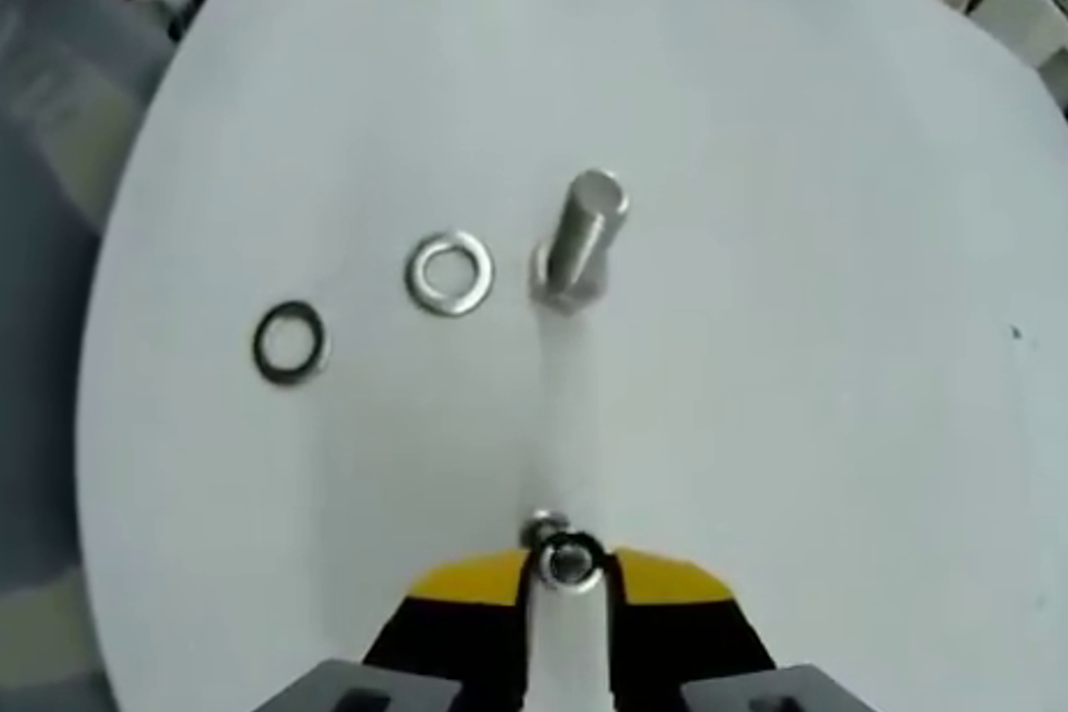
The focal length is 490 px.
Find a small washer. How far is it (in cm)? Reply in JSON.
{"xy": [463, 246], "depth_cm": 19.9}
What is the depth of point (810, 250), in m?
0.224
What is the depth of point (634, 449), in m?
0.187
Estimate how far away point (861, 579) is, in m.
0.184
